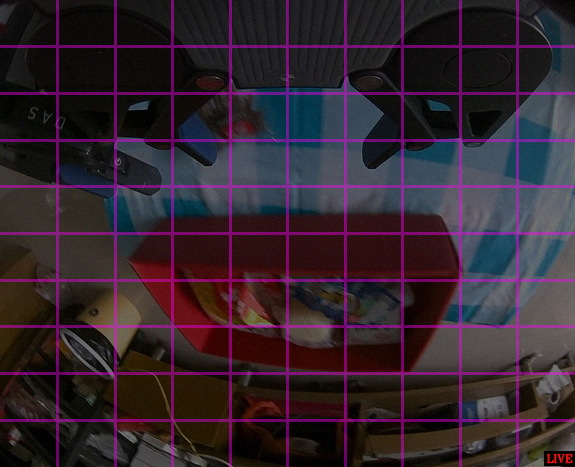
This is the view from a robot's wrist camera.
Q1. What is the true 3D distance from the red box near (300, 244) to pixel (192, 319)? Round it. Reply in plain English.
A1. Around 21 centimetres, point to point.

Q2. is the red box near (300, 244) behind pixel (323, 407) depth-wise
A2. no

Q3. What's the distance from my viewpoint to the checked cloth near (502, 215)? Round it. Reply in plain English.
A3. The checked cloth near (502, 215) sits about 20 centimetres away.

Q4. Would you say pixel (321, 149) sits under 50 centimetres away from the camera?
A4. yes

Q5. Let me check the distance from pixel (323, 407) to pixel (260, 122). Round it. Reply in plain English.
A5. Best guess: 81 centimetres.

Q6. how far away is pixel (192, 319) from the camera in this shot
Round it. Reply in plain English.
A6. Roughly 32 centimetres from the viewpoint.

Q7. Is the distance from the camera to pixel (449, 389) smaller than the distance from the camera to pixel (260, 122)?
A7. no

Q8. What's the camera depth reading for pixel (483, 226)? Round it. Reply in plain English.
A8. Somewhere near 21 centimetres.

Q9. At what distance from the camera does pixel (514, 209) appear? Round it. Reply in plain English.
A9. 19 centimetres or so.

